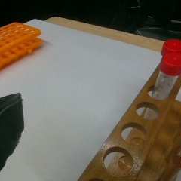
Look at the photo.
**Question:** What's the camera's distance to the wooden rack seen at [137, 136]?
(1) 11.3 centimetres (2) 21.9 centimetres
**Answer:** 2

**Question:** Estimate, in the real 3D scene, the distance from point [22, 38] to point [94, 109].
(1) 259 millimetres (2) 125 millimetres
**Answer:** 1

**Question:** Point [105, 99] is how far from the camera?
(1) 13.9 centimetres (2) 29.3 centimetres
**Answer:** 2

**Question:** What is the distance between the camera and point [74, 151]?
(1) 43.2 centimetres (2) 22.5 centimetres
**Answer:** 2

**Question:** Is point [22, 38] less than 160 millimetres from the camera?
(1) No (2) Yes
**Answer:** 1

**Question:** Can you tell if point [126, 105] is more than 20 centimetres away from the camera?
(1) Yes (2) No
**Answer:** 1

